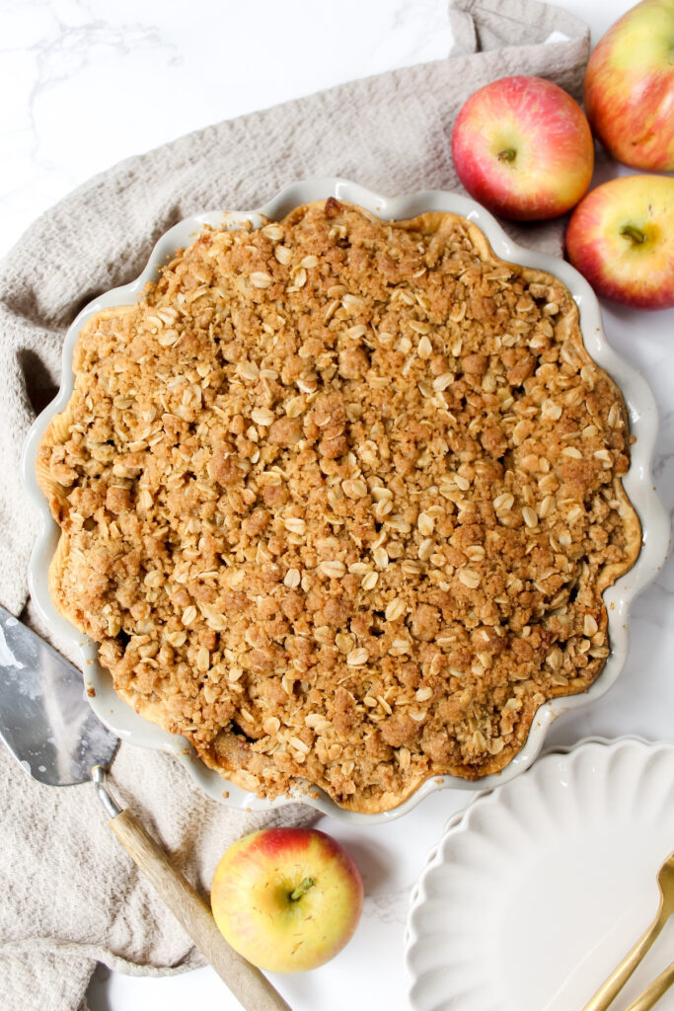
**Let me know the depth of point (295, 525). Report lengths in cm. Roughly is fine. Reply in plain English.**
In camera coordinates, point (295, 525) has a depth of 49 centimeters.

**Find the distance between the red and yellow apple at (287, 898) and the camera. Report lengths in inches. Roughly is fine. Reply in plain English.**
Measured from the camera, the red and yellow apple at (287, 898) is 21 inches away.

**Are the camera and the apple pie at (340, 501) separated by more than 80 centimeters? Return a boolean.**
False

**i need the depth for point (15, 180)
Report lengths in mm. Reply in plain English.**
In camera coordinates, point (15, 180) has a depth of 588 millimeters.

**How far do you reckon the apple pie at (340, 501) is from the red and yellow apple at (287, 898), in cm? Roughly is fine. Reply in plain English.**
Taking depth into account, the apple pie at (340, 501) and the red and yellow apple at (287, 898) are 19 centimeters apart.

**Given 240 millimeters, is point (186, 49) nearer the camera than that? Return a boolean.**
False

